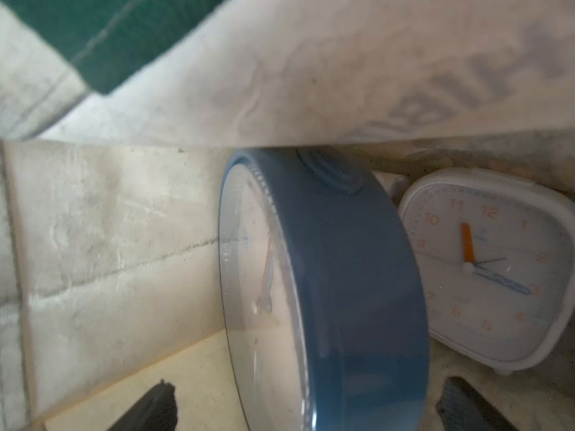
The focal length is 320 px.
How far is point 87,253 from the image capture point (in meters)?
0.134

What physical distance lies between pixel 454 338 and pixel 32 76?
0.203 metres

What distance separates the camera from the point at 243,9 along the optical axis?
2.13 inches

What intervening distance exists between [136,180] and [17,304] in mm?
58

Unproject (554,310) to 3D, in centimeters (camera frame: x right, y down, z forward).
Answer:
(12.5, 4.1, 14.0)

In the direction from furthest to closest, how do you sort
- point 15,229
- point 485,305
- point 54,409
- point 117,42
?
1. point 485,305
2. point 54,409
3. point 15,229
4. point 117,42

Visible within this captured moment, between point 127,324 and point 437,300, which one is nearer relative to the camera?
point 127,324

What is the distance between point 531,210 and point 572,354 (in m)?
0.086

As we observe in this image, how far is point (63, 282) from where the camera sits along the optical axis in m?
0.131

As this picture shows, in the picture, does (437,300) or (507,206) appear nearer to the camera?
(507,206)

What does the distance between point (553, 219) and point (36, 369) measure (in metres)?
0.225

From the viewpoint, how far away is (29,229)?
4.63 inches

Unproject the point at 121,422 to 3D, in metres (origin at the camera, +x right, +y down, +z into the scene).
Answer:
(-0.039, 0.046, 0.079)

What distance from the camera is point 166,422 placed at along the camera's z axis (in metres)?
0.093

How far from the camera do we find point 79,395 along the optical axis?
0.142 metres

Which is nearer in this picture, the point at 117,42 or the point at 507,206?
the point at 117,42

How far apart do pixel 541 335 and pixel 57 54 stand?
20.3 centimetres

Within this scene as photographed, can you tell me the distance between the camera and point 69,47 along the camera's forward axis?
0.065 meters

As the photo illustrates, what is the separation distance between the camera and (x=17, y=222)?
0.114m

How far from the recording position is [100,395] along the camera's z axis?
0.147 m

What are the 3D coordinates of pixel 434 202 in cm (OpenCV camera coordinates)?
(8.5, -0.7, 17.7)

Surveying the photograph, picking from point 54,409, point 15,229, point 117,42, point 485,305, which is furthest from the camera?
point 485,305

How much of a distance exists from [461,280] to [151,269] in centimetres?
16.2
